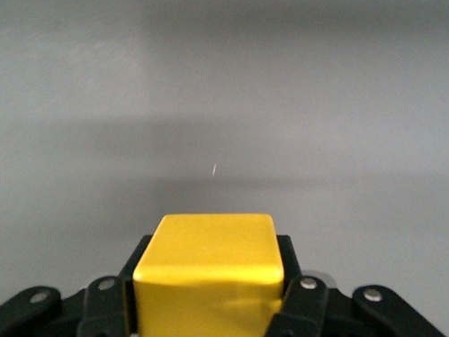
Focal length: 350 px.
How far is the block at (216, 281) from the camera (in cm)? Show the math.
Real size: about 4.8 cm
Edge pixels: (133, 281), (282, 281)
Size in pixels = 282 - 133 = 149 px
Distance = focal length * real size / size in pixels = 350 * 4.8 / 149 = 11.3 cm
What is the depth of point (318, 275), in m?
0.342
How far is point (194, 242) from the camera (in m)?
0.127
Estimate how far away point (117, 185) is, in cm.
33.6
